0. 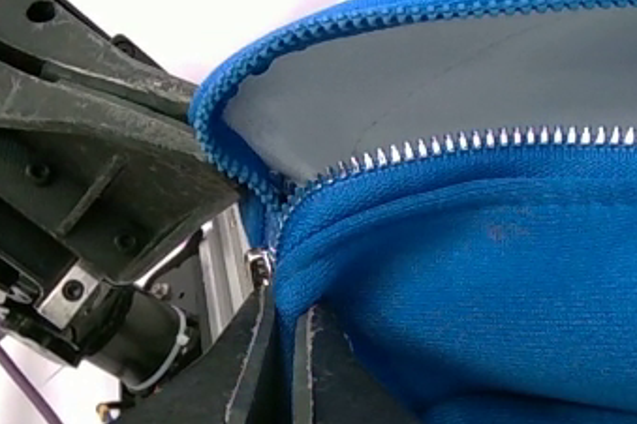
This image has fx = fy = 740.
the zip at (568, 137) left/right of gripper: right
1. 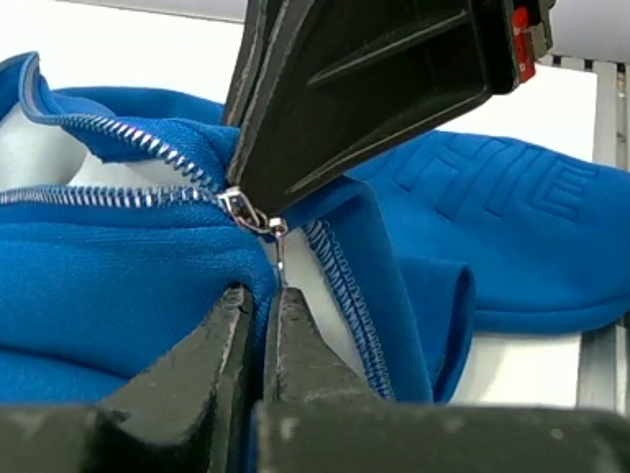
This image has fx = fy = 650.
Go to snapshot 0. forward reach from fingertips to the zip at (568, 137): 1 cm
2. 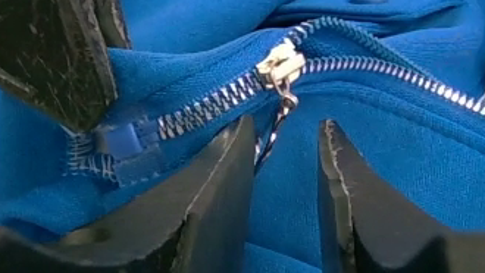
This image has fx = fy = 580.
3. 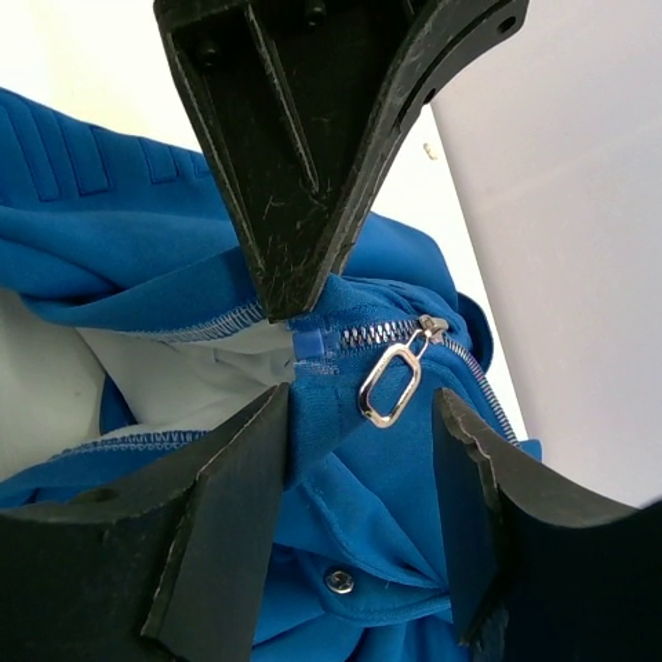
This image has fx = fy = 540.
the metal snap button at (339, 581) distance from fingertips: 14 cm
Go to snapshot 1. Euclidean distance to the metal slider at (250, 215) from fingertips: 2 cm
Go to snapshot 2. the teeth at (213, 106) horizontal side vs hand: left
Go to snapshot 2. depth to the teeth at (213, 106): 15 cm
